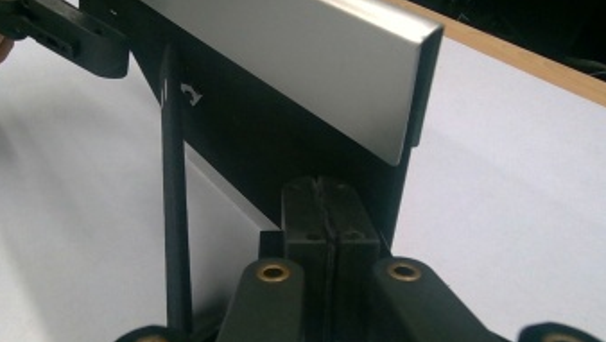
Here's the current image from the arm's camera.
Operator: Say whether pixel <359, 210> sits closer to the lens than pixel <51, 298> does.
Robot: Yes
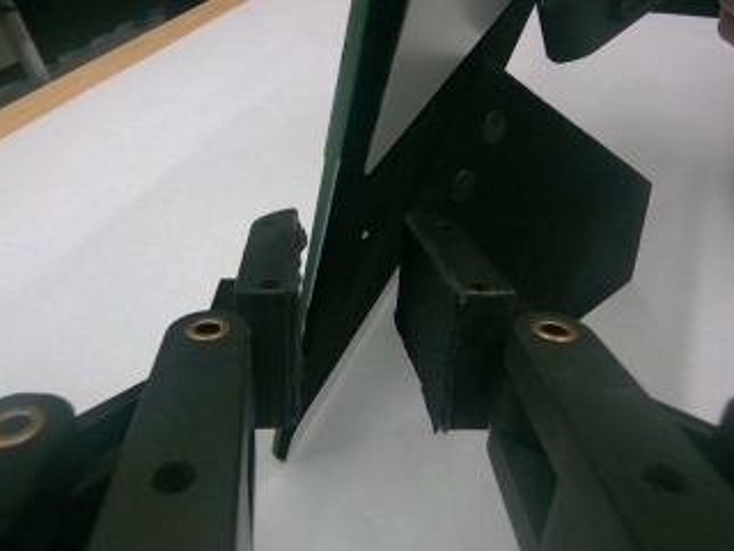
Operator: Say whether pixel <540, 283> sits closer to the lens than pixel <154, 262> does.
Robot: Yes
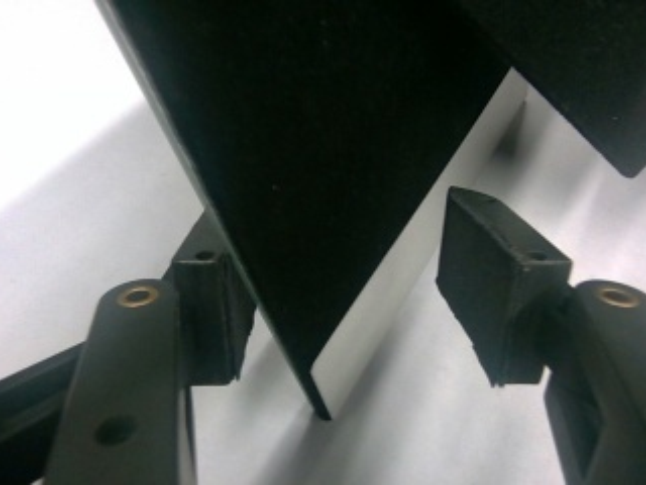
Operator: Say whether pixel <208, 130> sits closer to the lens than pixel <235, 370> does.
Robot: Yes
